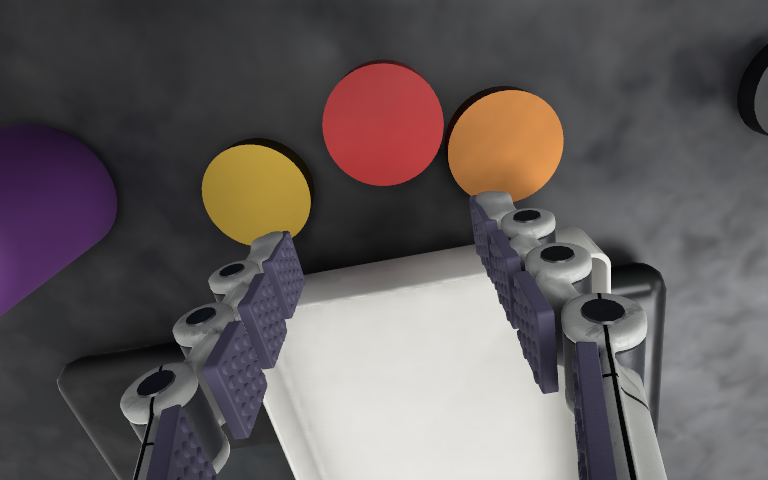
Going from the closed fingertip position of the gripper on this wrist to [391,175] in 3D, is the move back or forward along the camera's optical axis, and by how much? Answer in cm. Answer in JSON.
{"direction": "forward", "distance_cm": 12.9}

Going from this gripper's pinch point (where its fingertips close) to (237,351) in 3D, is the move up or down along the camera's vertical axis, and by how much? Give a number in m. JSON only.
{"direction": "down", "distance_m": 0.019}

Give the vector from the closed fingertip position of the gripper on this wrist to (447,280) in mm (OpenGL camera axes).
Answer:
(36, -15, -108)

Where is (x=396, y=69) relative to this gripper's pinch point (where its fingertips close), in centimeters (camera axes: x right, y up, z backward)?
(0.7, 10.1, -10.3)

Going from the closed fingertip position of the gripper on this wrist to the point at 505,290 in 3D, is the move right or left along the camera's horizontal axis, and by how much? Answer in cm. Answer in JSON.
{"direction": "right", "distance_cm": 3.2}

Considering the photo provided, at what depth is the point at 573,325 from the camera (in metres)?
0.09

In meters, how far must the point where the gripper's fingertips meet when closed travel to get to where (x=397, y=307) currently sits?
0.17

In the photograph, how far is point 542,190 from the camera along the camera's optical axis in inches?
12.34

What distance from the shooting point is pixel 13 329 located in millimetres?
366

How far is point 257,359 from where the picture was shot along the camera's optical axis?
120mm

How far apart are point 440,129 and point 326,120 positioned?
0.07 m

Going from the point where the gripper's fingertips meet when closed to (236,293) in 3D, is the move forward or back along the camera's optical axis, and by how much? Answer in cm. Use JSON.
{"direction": "back", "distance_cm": 2.3}

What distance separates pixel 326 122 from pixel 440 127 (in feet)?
0.22

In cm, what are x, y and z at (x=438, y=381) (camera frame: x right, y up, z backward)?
(4.0, -10.3, -33.7)

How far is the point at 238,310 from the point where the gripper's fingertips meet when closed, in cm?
4.9

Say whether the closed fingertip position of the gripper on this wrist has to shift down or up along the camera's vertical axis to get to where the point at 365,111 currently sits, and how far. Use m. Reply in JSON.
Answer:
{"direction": "up", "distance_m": 0.081}

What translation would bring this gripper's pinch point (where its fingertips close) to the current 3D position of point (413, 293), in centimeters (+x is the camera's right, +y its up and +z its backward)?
(2.0, -2.8, -15.5)

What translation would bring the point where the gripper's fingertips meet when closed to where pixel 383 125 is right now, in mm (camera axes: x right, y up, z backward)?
(0, 74, -116)

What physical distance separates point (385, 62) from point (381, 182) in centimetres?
6.8

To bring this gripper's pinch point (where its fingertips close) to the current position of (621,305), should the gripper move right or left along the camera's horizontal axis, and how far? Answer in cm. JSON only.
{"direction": "right", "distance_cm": 4.5}
